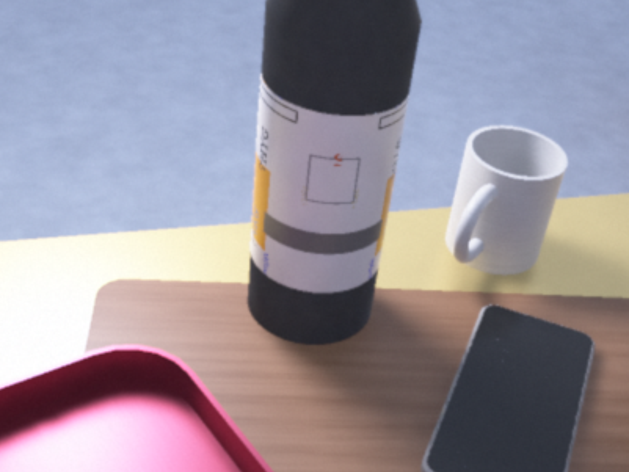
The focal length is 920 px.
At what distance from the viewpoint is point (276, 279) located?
1.670 ft

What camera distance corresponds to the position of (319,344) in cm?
52.9

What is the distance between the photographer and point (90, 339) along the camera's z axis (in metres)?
0.517

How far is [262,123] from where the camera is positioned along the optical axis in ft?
1.544

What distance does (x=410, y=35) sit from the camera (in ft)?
1.421

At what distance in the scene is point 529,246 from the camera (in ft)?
1.945

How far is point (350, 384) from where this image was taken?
0.506 m

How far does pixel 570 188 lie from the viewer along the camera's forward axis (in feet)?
6.118

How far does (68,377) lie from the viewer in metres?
0.471
